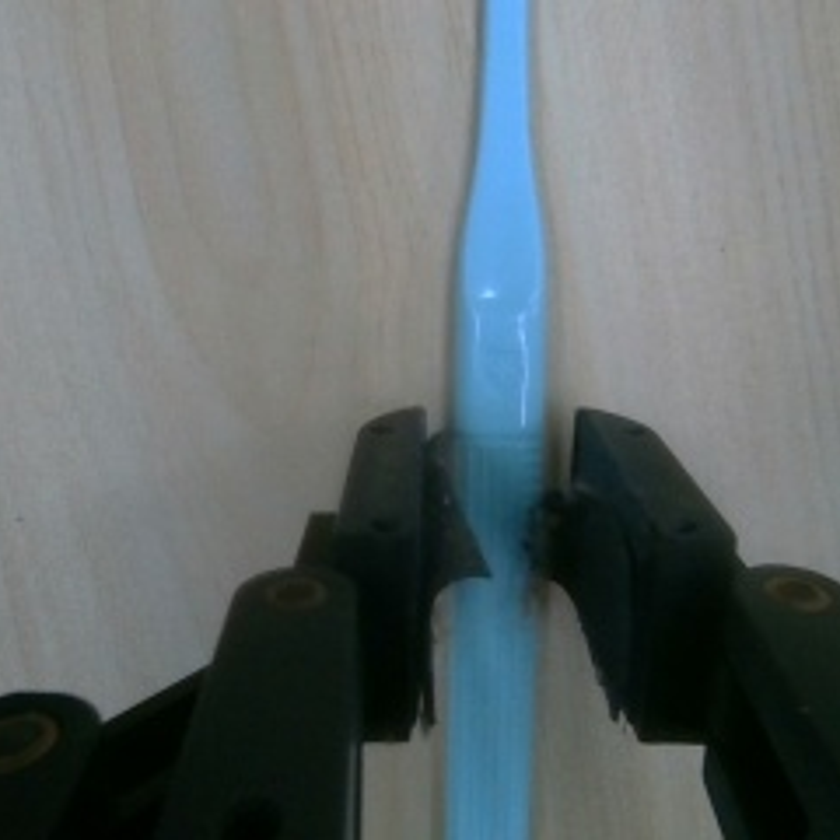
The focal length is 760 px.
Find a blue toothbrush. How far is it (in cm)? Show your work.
Pixel: (495, 351)
Edge pixels: (453, 419), (544, 421)
Apparent span = sqrt((544 - 453)**2 + (421 - 419)**2) = 91 px
Physical span ~ 1.2 cm
Distance from the camera = focal length * physical span / apparent span = 760 * 1.2 / 91 = 10.0 cm
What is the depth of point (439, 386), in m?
0.112
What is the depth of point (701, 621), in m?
0.071
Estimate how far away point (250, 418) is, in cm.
11.3
